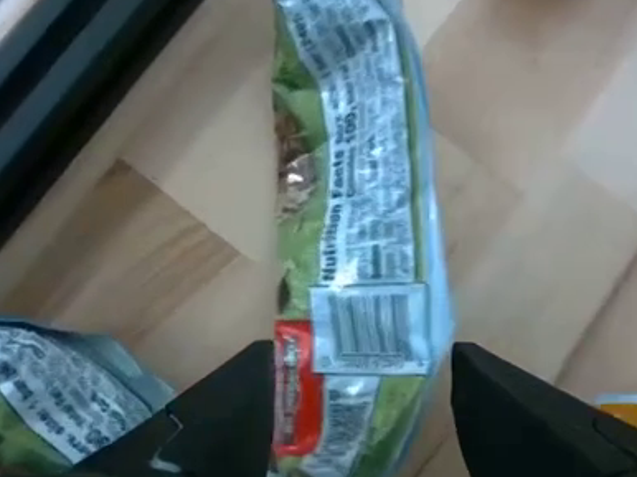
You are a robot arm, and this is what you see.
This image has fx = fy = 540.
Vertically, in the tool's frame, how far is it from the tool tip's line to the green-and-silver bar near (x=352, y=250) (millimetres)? 22 mm up
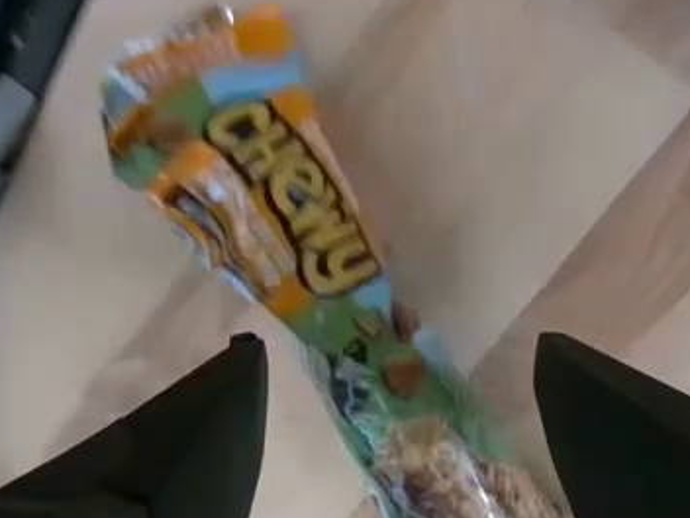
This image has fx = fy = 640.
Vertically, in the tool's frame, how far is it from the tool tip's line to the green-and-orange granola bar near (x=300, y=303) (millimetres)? 10 mm up
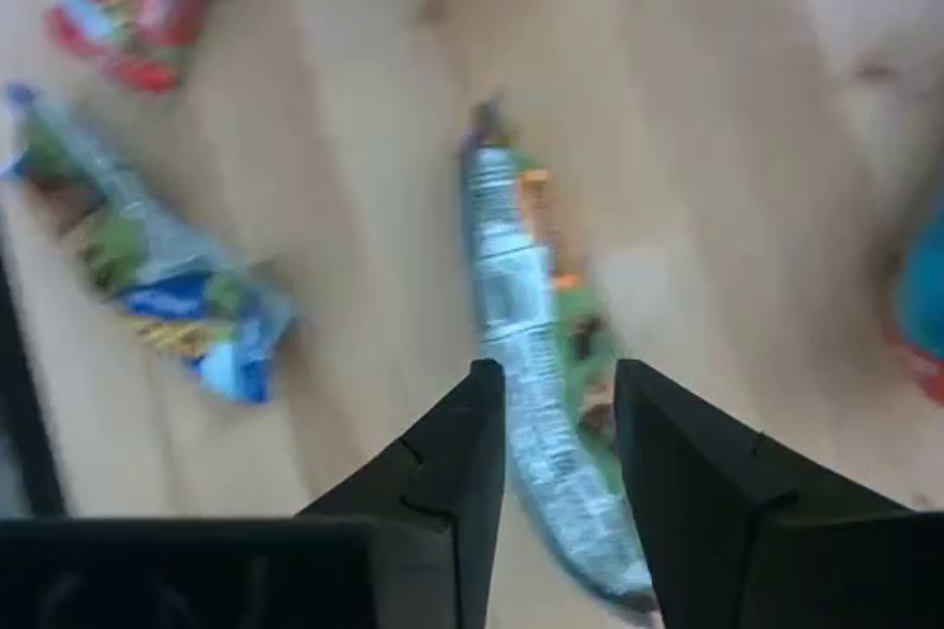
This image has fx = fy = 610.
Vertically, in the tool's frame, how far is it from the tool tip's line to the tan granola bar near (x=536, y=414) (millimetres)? 24 mm down
